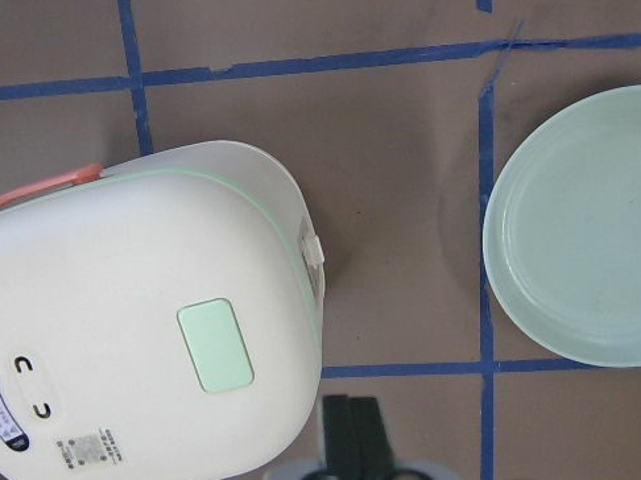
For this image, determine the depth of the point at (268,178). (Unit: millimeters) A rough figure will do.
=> About 352 mm.
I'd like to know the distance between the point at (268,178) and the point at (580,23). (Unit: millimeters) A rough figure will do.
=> Straight line: 234 mm.
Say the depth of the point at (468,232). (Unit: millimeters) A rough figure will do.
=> Maybe 447 mm.
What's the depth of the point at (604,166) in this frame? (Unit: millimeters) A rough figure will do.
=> 418 mm.
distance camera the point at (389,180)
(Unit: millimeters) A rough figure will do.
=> Close to 439 mm.
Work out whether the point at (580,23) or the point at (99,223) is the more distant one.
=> The point at (580,23) is the more distant one.
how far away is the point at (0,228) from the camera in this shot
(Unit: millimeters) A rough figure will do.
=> Close to 283 mm.
